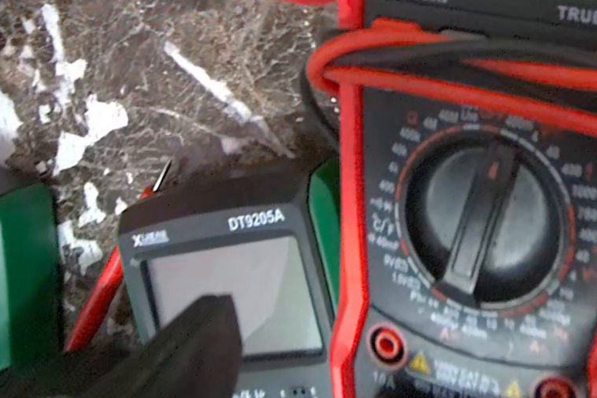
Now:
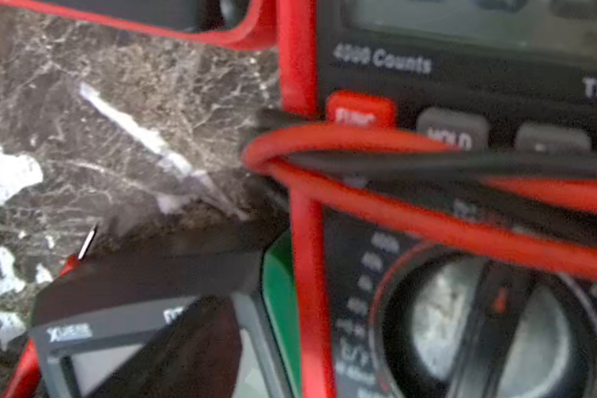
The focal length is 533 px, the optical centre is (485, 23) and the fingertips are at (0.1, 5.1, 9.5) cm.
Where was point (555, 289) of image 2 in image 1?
[535, 169]
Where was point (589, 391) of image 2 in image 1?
[561, 250]
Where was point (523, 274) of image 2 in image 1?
[510, 155]
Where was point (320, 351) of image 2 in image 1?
[356, 222]
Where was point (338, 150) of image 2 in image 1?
[380, 47]
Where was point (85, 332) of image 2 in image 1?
[162, 238]
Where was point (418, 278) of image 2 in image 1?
[432, 166]
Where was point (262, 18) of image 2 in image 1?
out of view
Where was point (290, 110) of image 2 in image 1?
[345, 28]
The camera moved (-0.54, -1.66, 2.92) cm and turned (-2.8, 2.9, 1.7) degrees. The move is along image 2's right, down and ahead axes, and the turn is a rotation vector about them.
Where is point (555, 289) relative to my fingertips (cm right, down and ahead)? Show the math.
Match in image 1: (535, 169)
Lens distortion: small
Without the rotation = (535, 169) rotated by (2.8, -2.9, -1.7) degrees = (511, 140)
Disparity in y = 140 − 289 = -149 px
Pixels from centre = 140 − 23 = 117 px
Depth = (focal length × move down − pixels from centre × move ahead) ÷ disparity = (533 × (-1.66) − 117 × 2.92) ÷ (-149) = (-884.78 − 341.64) ÷ (-149) = -1226.42 ÷ (-149) = 8.2 cm
Right of the camera ≈ 1.1 cm
Down from the camera ≈ 3.8 cm
Offset = (right, down, depth) − fingertips = (1.1, 3.8, 8.2) − (0.1, 5.1, 9.5) = (1.0, -1.3, -1.3) cm
If I closed now, would that point be between the fingertips? maybe
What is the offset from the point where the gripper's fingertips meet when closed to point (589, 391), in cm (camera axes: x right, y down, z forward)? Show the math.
Match in image 1: (561, 250)
Lens distortion: small
Without the rotation = (561, 250) rotated by (2.8, -2.9, -1.7) degrees = (539, 217)
Disparity in y = 217 − 391 = -174 px
Pixels from centre = 217 − 23 = 194 px
Depth = (focal length × move down − pixels from centre × move ahead) ÷ disparity = (533 × (-1.66) − 194 × 2.92) ÷ (-174) = (-884.78 − 566.48) ÷ (-174) = -1451.26 ÷ (-174) = 8.3 cm
Right of the camera ≈ 1.6 cm
Down from the camera ≈ 5.4 cm
Offset = (right, down, depth) − fingertips = (1.6, 5.4, 8.3) − (0.1, 5.1, 9.5) = (1.5, 0.3, -1.2) cm
If I closed now, would that point be between the fingertips? yes
